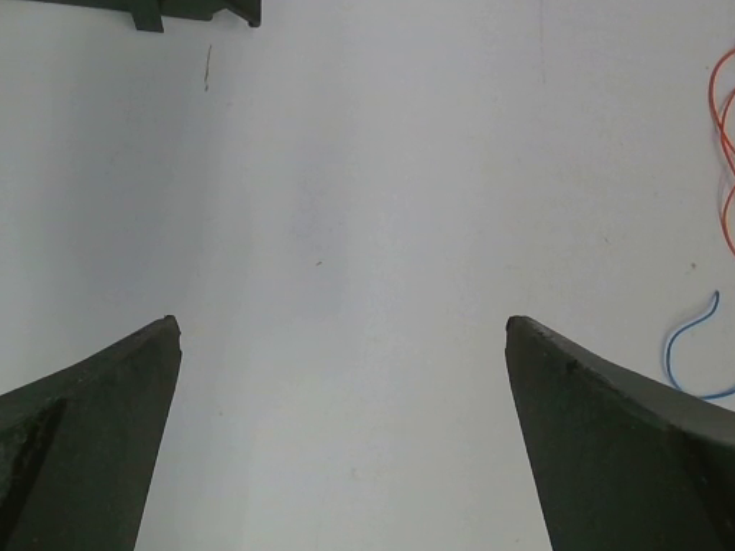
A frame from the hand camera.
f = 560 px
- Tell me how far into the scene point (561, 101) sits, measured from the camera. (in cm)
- 35.8 cm
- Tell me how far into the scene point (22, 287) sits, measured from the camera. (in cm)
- 28.4 cm
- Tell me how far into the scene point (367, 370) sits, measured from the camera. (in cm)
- 33.4 cm
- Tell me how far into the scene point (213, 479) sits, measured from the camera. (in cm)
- 31.3 cm
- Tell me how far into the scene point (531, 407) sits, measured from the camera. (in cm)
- 13.1 cm
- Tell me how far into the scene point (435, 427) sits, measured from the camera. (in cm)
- 34.6 cm
